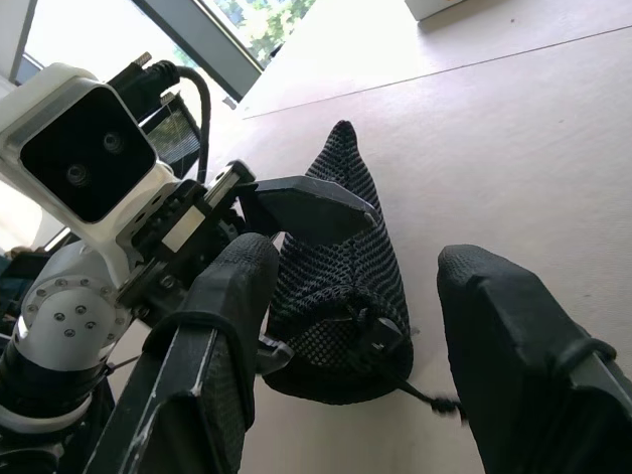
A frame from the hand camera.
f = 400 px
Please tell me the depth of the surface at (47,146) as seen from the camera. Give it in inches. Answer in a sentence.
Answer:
It's roughly 5.2 inches from the lens.
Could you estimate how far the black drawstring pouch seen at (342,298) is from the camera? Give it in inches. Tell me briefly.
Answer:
Estimated at 7.0 inches.
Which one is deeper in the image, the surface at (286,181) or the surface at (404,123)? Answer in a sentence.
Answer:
The surface at (404,123) is the more distant one.
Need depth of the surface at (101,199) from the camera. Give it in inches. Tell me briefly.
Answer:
6.0 inches, roughly.
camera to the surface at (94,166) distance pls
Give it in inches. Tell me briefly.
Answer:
Around 5.8 inches.
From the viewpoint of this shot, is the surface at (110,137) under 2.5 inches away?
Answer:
No
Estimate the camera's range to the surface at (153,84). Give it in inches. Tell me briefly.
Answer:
6.5 inches from the camera.
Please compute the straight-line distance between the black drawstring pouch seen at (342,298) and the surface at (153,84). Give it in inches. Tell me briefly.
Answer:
~4.8 inches
